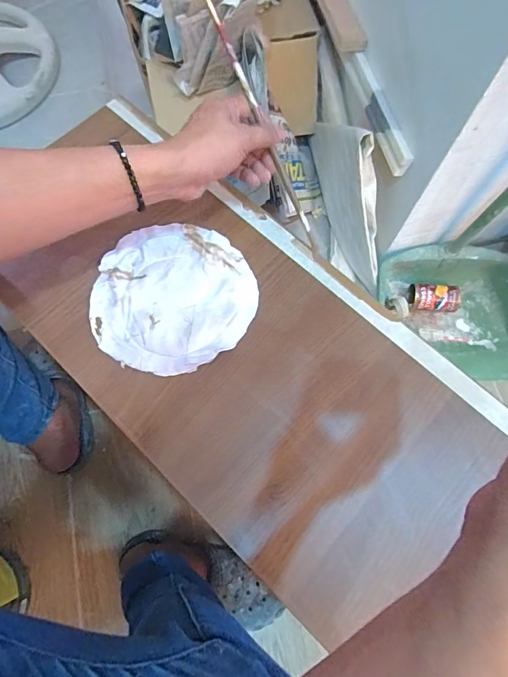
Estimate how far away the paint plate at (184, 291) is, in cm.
46.0
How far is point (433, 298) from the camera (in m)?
0.770
